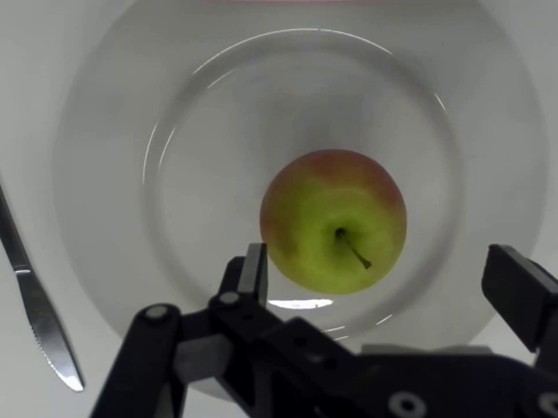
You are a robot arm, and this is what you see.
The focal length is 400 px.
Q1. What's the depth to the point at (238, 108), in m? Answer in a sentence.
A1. It's 0.211 metres away.

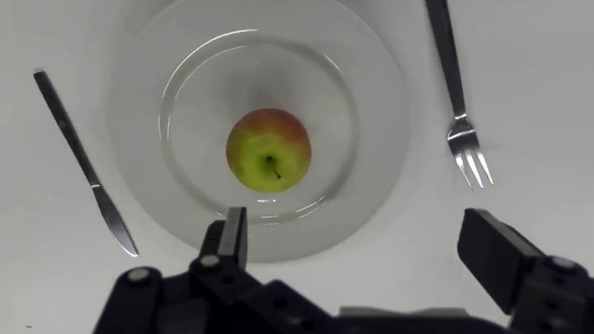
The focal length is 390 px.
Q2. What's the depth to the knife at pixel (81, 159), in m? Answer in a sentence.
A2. It's 0.361 metres away.

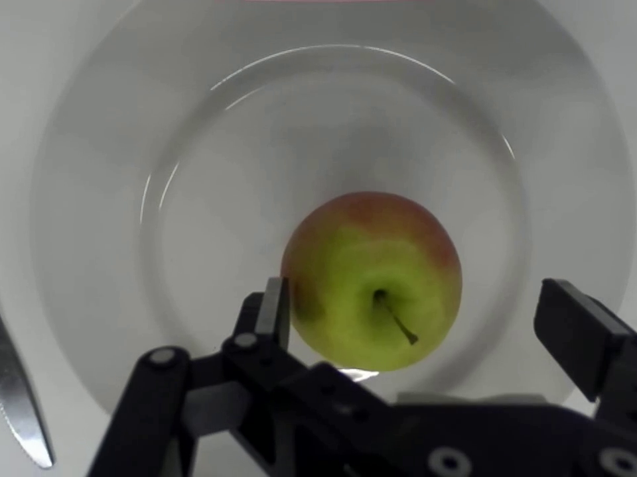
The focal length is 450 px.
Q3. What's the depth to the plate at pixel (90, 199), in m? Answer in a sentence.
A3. It's 0.192 metres away.

